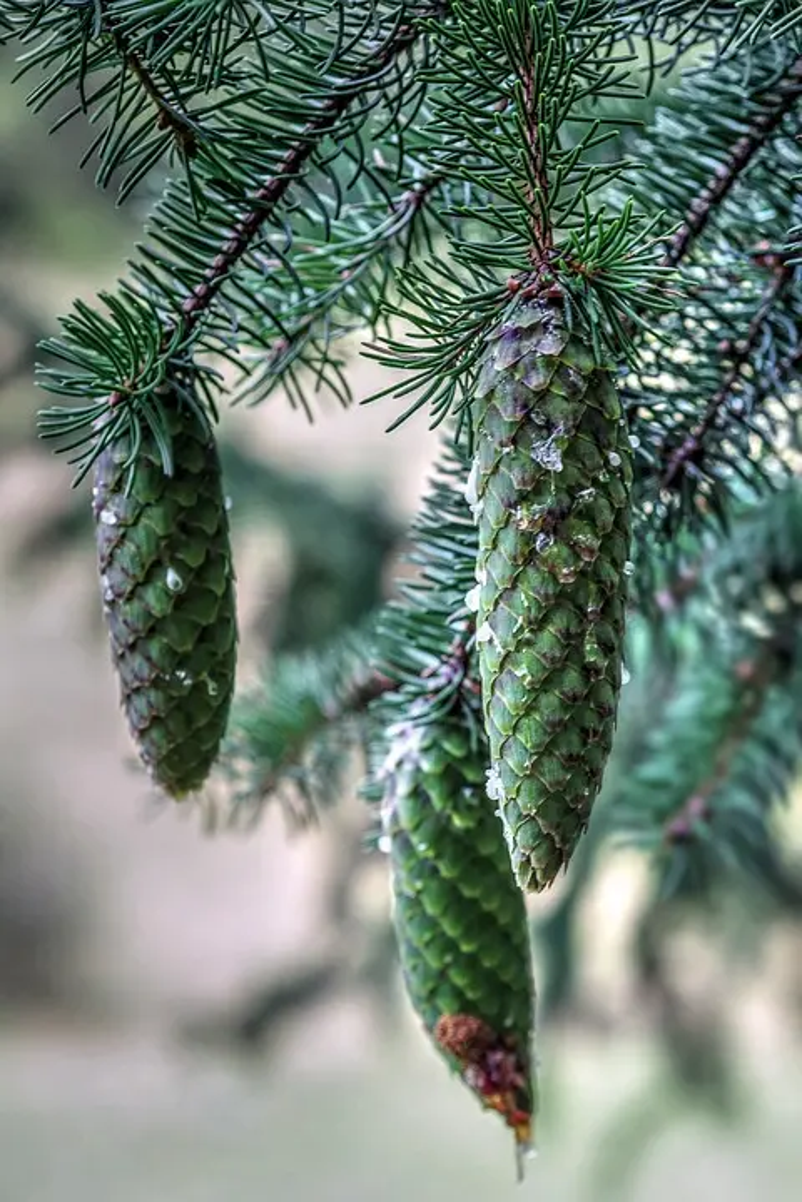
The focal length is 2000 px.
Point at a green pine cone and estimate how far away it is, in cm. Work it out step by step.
Pixel: (548, 580)
Endpoints: (543, 885), (548, 304)
Size in pixels = √((548 − 543)² + (885 − 304)²) = 581 px
Physical size ≈ 10.8 cm
Depth = focal length × physical size ÷ size in pixels = 2000 × 10.8 ÷ 581 = 37.2 cm
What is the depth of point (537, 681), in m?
0.371
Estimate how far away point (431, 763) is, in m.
0.469
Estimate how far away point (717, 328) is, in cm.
47.2
